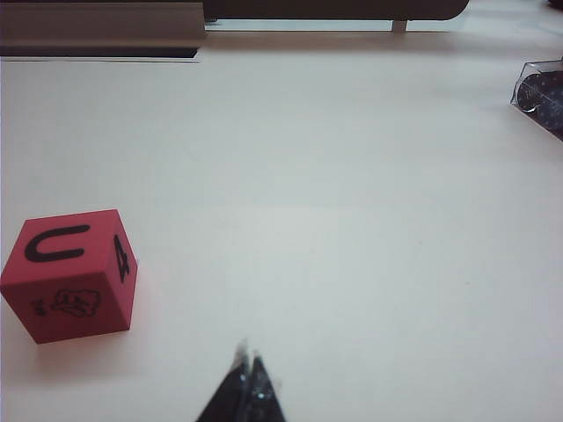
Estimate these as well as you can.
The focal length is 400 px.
left or right to line up w/ the red letter block seen at (67, 281)?
I'm going with left.

How far forward must the end effector still travel before its fingertips draw level with the red letter block seen at (67, 281) in cm?
About 8.8 cm.

